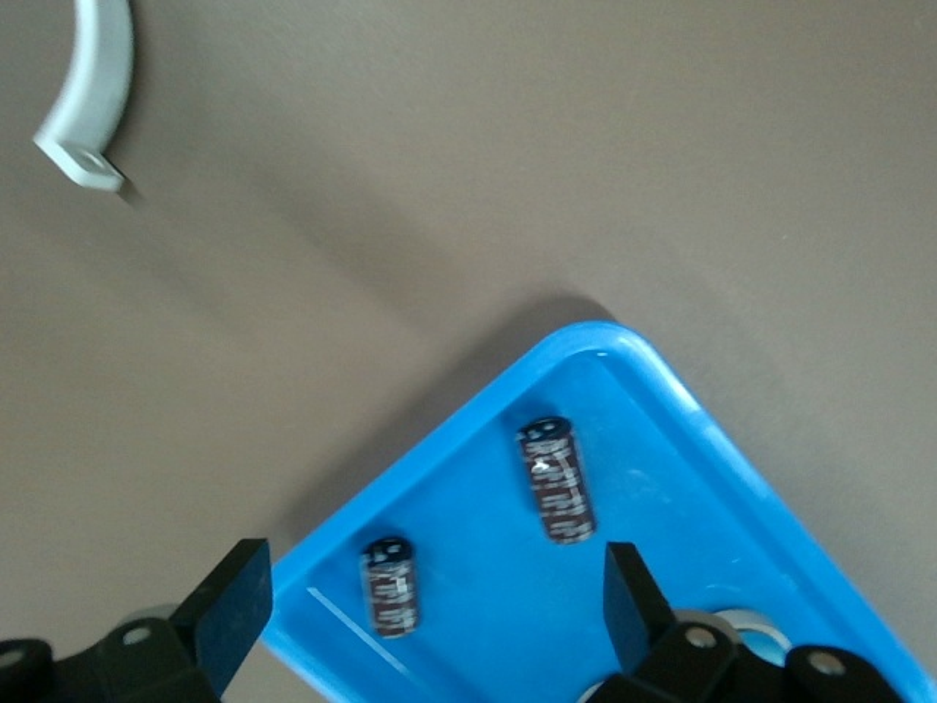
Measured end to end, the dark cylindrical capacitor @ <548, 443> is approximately 6.4 centimetres.
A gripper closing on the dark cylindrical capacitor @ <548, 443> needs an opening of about 2.6 centimetres.
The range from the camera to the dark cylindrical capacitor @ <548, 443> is 27.4 centimetres.
